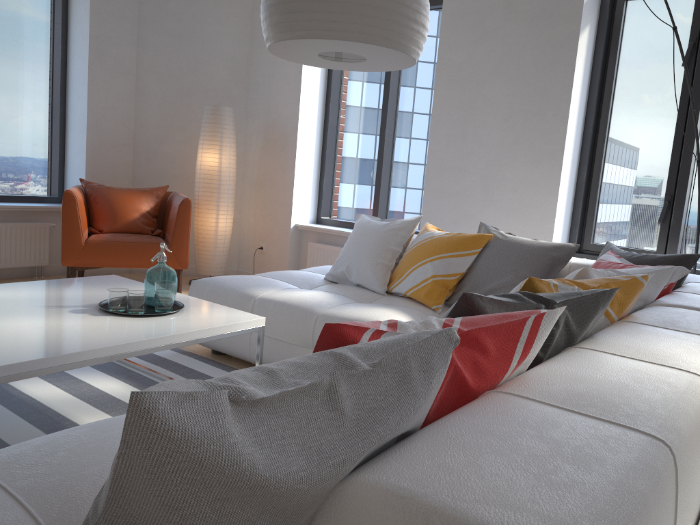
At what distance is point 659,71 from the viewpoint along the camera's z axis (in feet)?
13.0

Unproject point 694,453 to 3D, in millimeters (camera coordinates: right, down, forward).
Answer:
(541, 300, 951)

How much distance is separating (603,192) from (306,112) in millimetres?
2532

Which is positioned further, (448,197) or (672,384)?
(448,197)

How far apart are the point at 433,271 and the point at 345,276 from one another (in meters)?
0.62

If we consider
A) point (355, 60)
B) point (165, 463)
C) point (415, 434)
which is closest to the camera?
point (165, 463)

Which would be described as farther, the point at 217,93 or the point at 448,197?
the point at 217,93

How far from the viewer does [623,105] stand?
409 cm

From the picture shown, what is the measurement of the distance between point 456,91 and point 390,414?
3923 mm

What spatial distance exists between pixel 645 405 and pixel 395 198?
172 inches

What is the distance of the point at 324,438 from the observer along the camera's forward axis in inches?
25.4

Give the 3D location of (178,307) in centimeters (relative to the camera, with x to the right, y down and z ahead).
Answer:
(-71, 19, 250)

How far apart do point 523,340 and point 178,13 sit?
524 centimetres

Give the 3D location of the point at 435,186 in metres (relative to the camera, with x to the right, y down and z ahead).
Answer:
(0.63, -0.56, 4.46)

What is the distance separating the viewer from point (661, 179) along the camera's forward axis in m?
3.98

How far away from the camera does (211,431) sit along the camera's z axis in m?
0.52

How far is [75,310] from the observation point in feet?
7.64

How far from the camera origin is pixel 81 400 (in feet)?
8.38

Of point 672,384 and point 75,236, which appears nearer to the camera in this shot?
point 672,384

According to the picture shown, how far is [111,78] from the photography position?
523cm

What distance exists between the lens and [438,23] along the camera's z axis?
4880 mm

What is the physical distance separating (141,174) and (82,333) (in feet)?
12.5

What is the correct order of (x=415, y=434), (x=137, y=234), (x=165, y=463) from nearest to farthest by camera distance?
(x=165, y=463) < (x=415, y=434) < (x=137, y=234)
